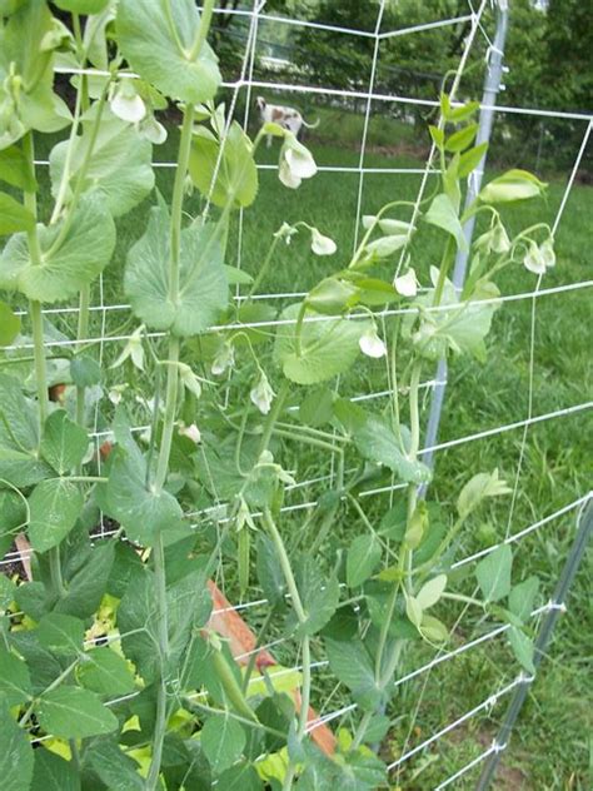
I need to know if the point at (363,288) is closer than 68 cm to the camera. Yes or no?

no

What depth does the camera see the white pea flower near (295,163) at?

95.3 cm

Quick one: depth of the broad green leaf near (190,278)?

95.7 cm

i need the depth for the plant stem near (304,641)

112.3 cm

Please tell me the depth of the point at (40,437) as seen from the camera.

99.0 cm

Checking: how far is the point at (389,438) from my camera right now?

112.8 cm

